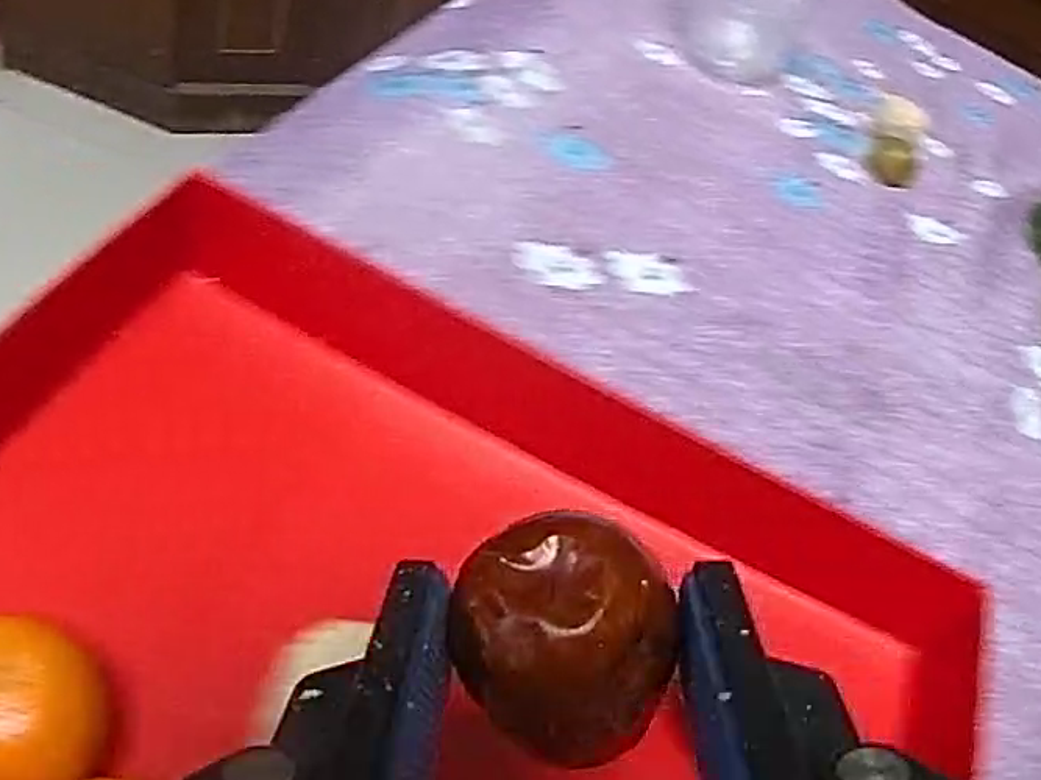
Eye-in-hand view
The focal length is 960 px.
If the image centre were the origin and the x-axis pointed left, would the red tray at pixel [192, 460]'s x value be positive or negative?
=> positive
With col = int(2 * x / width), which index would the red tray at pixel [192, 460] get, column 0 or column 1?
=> column 0
